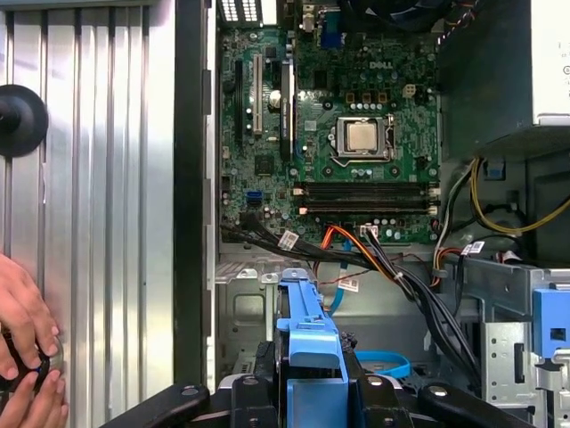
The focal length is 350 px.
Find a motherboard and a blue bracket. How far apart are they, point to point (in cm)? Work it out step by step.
Motherboard: pixel (329, 111), depth: about 39.5 cm
Blue bracket: pixel (317, 401), depth: about 11.5 cm
Gap across the image: about 18.4 cm
Depth gap = 39.5 - 11.5 = 28.0 cm
Distance = sqrt(gap across the image^2 + depth gap^2) = sqrt(18.4^2 + 28.0^2) = 33.5 cm
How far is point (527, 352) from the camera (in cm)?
24.8
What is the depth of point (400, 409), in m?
0.095
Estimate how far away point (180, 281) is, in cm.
23.4
